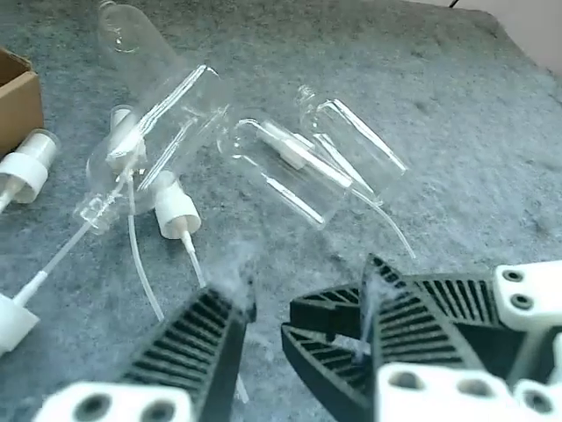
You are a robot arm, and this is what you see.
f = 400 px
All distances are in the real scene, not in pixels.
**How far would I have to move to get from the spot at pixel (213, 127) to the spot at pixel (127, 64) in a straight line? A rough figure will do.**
9 centimeters.

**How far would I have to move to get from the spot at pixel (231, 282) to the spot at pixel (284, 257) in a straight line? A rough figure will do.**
14 centimeters.

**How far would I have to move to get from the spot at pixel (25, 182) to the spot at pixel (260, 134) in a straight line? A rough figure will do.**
16 centimeters.

